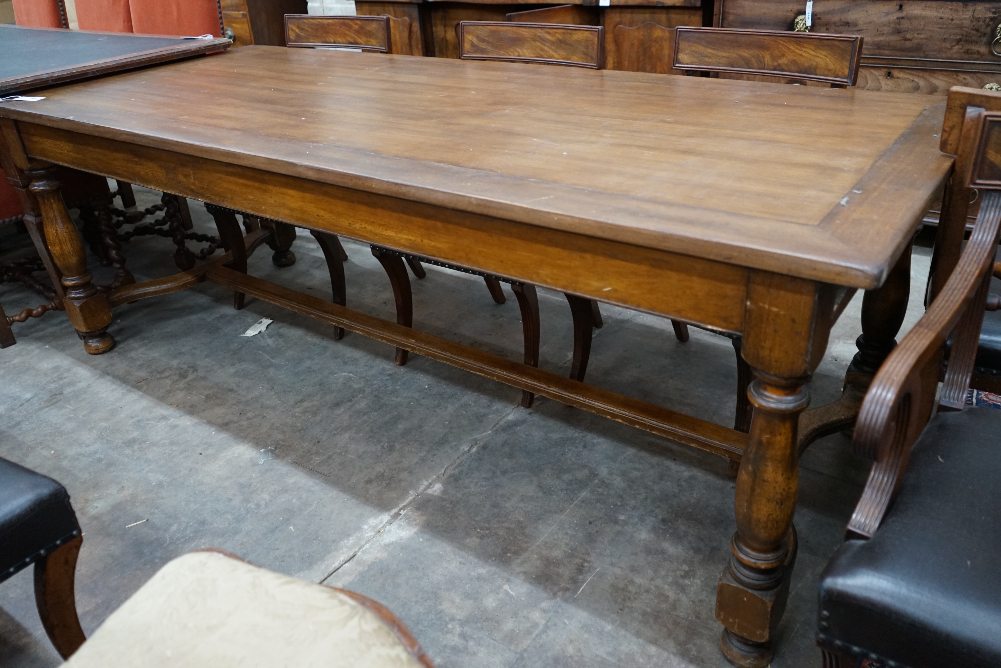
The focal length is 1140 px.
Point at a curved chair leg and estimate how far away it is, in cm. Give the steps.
Position in the image: (742, 398)
Endpoints: (736, 477), (743, 338)
Span in pixels = sqrt((743 - 736)^2 + (477 - 338)^2) = 139 px
Actual span ≈ 35.5 cm
Distance from the camera = focal length * actual span / span in pixels = 1140 * 35.5 / 139 = 291.2 cm
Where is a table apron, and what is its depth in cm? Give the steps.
Position in the image: (422, 231)
Endpoints: (22, 136), (743, 301)
Span in pixels = sqrt((743 - 22)^2 + (301 - 136)^2) = 740 px
Actual span ≈ 155.2 cm
Distance from the camera = focal length * actual span / span in pixels = 1140 * 155.2 / 740 = 239.1 cm
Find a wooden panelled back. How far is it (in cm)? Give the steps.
Position in the image: (769, 53)
Endpoints: (675, 47), (857, 59)
Span in pixels = sqrt((857 - 675)^2 + (59 - 47)^2) = 182 px
Actual span ≈ 50.1 cm
Distance from the camera = focal length * actual span / span in pixels = 1140 * 50.1 / 182 = 313.8 cm
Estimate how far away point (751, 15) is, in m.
4.248
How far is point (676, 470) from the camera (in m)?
2.993
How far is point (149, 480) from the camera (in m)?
3.055
